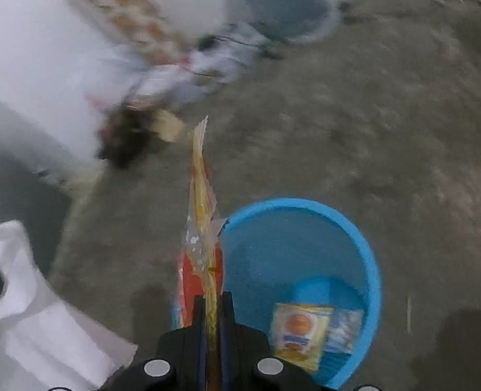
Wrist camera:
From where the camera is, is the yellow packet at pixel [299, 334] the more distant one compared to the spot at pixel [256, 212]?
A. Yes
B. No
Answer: A.
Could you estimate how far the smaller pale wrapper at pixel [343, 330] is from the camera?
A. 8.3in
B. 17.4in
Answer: B.
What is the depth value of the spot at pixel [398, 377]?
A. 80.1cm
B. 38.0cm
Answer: B.
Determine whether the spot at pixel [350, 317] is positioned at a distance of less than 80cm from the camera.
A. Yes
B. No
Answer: A.
